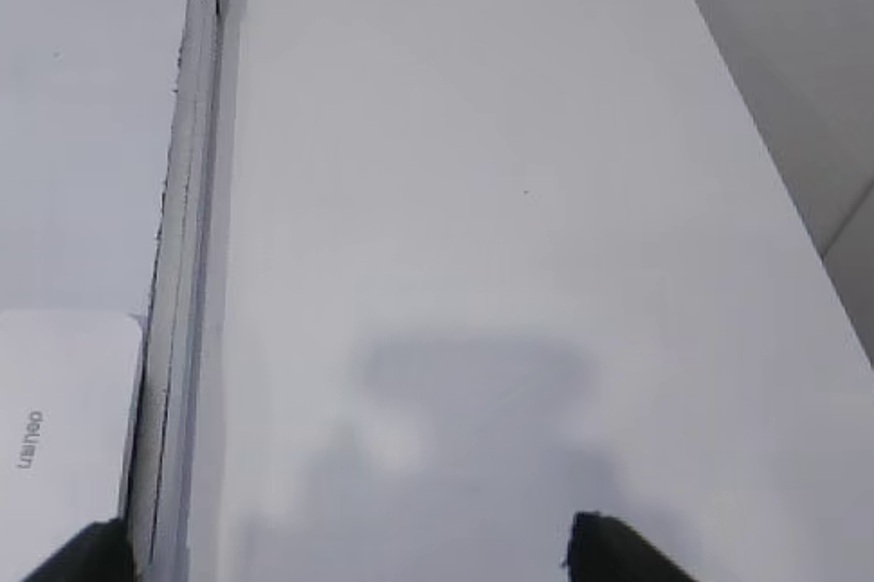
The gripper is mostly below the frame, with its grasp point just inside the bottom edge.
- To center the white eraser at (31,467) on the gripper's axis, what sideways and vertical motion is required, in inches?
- You'd move 4.0 inches to the left and 2.9 inches down.
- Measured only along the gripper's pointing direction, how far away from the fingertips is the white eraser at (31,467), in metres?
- Around 0.160 metres forward.
